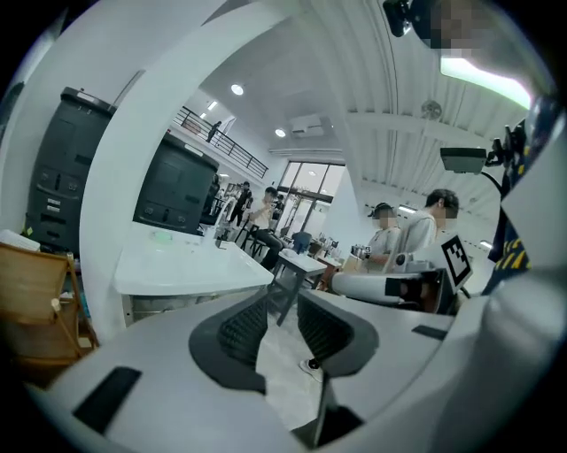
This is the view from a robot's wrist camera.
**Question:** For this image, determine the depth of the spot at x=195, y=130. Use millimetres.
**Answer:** 3981 millimetres from the camera.

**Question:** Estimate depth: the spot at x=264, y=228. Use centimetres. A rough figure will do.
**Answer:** About 201 centimetres from the camera.

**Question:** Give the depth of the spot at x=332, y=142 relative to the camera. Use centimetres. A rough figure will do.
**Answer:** Depth: 484 centimetres.

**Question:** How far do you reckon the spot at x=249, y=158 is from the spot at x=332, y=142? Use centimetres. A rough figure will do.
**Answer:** Around 409 centimetres, point to point.

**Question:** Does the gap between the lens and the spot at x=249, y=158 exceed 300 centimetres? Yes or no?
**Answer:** yes

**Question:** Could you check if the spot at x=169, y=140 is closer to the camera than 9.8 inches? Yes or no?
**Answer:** no

